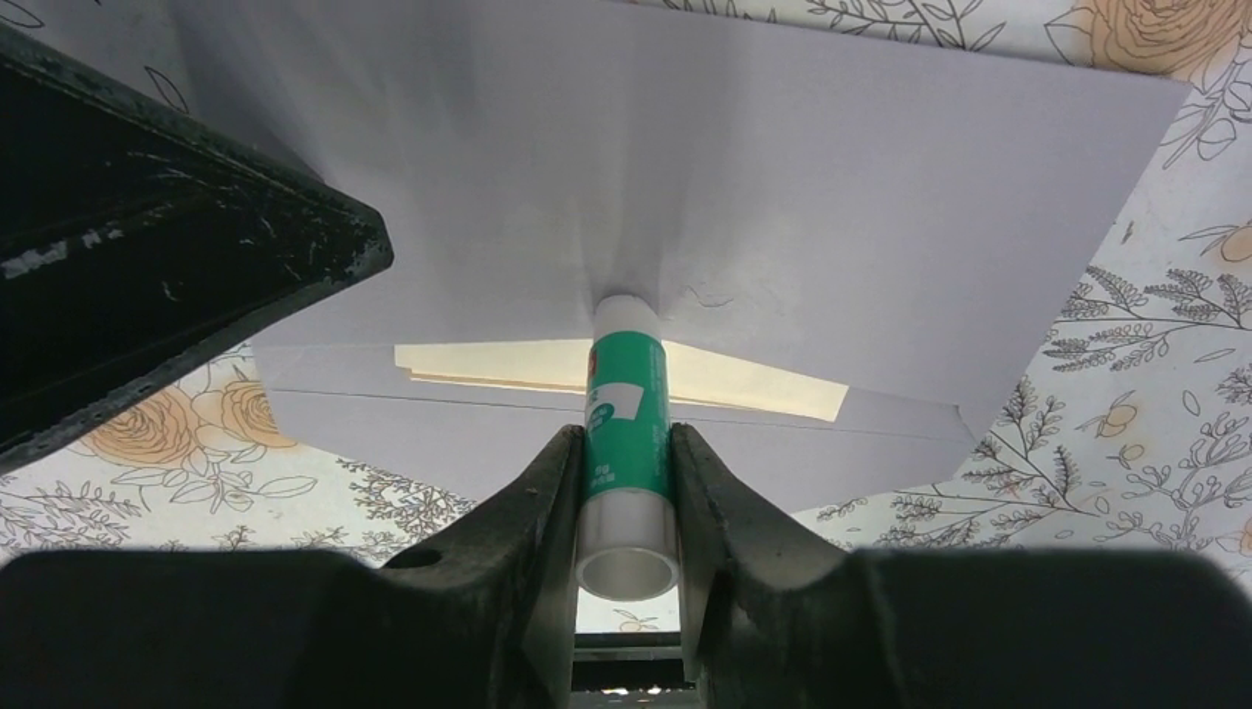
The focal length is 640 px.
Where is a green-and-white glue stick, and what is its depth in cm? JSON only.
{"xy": [628, 531], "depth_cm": 11.4}
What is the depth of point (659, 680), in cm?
28.3
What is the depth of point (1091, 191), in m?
0.161
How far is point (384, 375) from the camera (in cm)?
18.4
